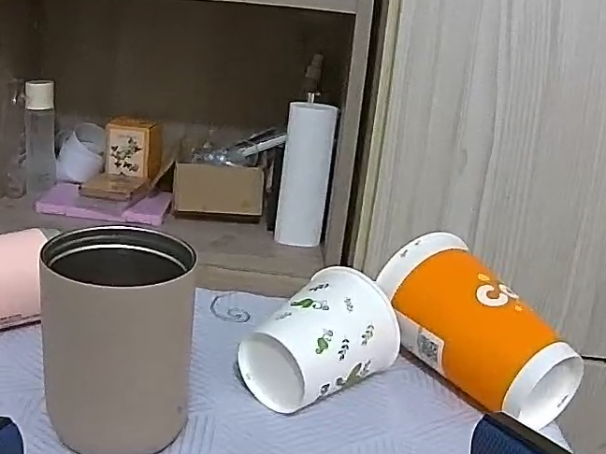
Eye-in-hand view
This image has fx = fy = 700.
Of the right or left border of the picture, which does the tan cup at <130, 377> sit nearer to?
Left.
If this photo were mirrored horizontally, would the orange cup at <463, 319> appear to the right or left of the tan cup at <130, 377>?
Left.
